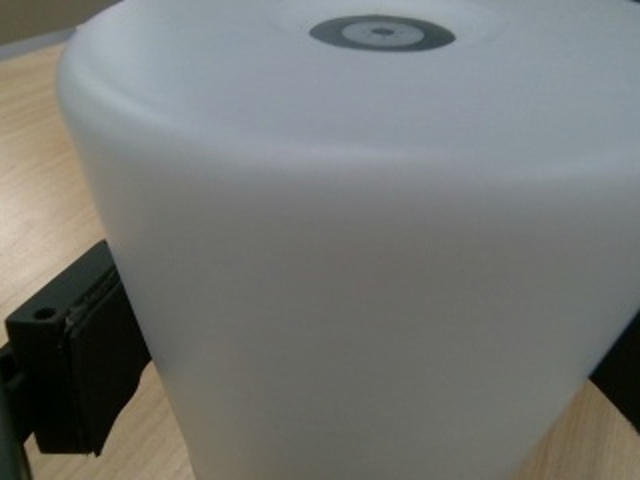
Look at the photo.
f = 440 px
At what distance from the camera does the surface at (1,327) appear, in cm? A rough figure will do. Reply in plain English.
The z-distance from the camera to the surface at (1,327) is 18 cm.
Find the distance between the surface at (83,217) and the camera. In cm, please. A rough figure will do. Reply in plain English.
In camera coordinates, the surface at (83,217) has a depth of 24 cm.
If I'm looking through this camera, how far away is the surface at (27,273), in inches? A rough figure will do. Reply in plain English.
Measured from the camera, the surface at (27,273) is 8 in away.
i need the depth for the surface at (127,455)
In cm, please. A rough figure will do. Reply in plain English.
The surface at (127,455) is at a depth of 15 cm.
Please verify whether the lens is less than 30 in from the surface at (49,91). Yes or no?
Yes.
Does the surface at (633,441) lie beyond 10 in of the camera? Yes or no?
No.
